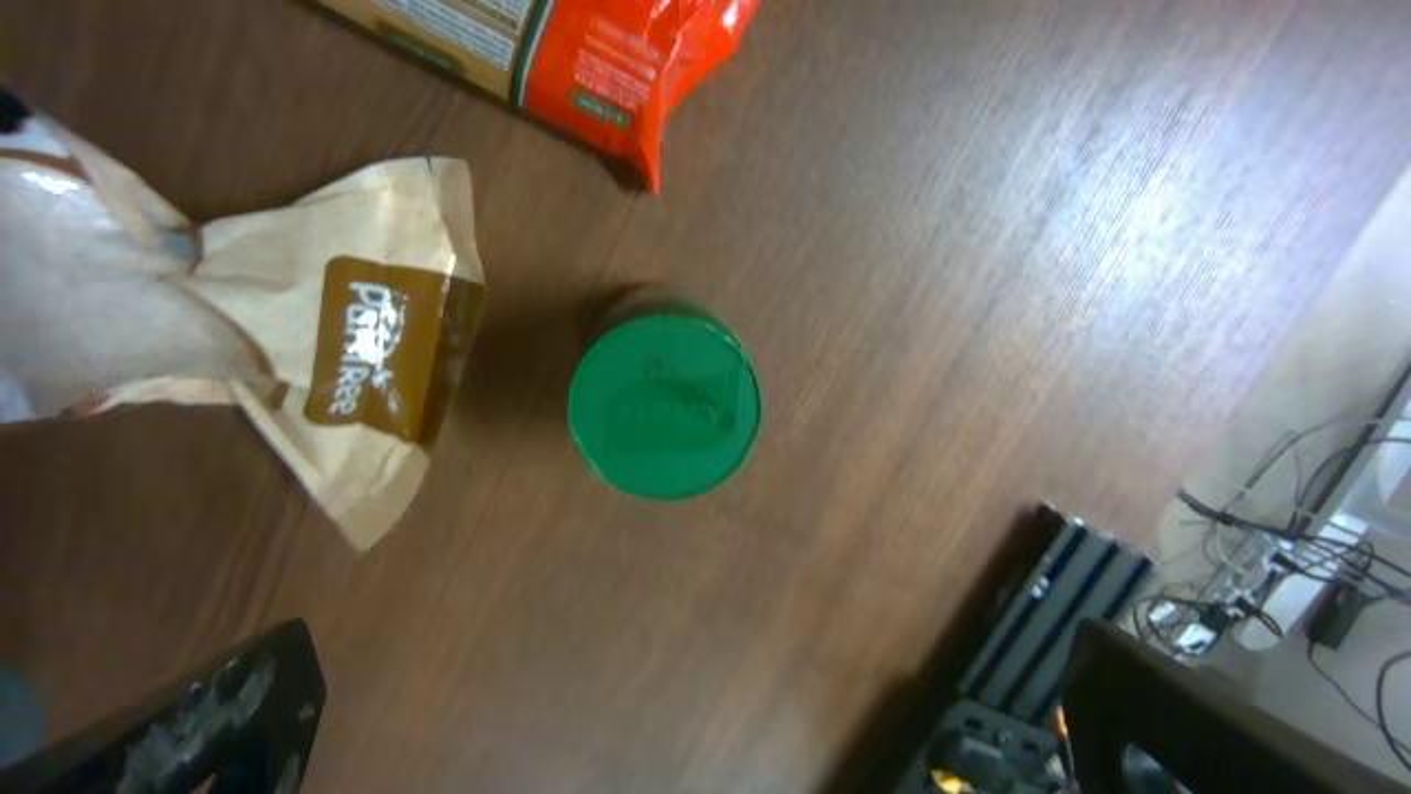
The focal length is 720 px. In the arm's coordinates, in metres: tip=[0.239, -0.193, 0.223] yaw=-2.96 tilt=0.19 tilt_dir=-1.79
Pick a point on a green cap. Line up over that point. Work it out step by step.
Green cap: pixel (664, 395)
Spot straight below the gripper: (668, 385)
Error right in the image ≈ -0.001 m
Error up in the image ≈ -0.004 m
Image right, in the arm's axes = (cos(yaw), sin(yaw)) = (cos(-2.96), sin(-2.96)) = (-0.984, -0.181)
Image up, in the arm's axes = (-sin(yaw), cos(yaw)) = (0.181, -0.984)
Move = error right × image right + error up × image up = -0.001 × (-0.984, -0.181) + (-0.004) × (0.181, -0.984) = (0.000, 0.004) m
Target = tip + move = (0.239, -0.193) + (0.000, 0.004) = (0.239, -0.189) m
Length of the move = √(0.000² + 0.004²) = 0.004 m
Lined up before moving (within 0.02 m)? 0.004 < 0.02, so yes
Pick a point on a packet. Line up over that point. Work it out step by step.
Packet: pixel (292, 312)
Spot straight below the gripper: (668, 385)
Error right in the image ≈ -0.130 m
Error up in the image ≈ 0.022 m
Image right, in the arm's axes = (cos(yaw), sin(yaw)) = (cos(-2.96), sin(-2.96)) = (-0.984, -0.181)
Image up, in the arm's axes = (-sin(yaw), cos(yaw)) = (0.181, -0.984)
Move = error right × image right + error up × image up = -0.130 × (-0.984, -0.181) + 0.022 × (0.181, -0.984) = (0.132, 0.002) m
Target = tip + move = (0.239, -0.193) + (0.132, 0.002) = (0.371, -0.191) m
Length of the move = √(0.132² + 0.002²) = 0.132 m
Lined up before moving (within 0.02 m)? 0.132 ≥ 0.02, so no
